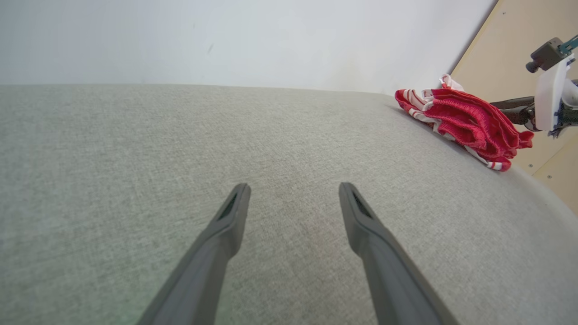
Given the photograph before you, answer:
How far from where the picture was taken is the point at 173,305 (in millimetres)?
51

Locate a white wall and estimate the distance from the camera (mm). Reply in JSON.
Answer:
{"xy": [226, 36], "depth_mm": 426}

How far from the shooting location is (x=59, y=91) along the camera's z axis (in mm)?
167

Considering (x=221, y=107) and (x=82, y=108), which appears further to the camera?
(x=221, y=107)

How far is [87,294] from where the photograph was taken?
70mm

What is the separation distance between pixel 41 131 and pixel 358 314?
0.654 feet

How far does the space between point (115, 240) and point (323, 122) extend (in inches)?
7.90

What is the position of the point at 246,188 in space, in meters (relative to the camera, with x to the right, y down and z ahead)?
(-0.018, 0.015, 0.097)

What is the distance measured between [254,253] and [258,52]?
0.47 m

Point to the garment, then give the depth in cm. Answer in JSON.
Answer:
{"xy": [465, 119], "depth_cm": 29.6}

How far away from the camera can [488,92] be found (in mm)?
1025

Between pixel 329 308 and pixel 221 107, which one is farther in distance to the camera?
pixel 221 107

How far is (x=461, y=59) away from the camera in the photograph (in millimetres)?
1094

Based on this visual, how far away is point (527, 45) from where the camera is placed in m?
0.87

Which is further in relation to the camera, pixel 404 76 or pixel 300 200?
pixel 404 76

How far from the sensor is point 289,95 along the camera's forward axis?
0.931ft

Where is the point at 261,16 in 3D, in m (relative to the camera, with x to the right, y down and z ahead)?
(-0.050, -0.277, 0.441)

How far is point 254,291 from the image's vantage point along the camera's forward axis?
86 mm

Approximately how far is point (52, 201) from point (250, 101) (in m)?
0.18
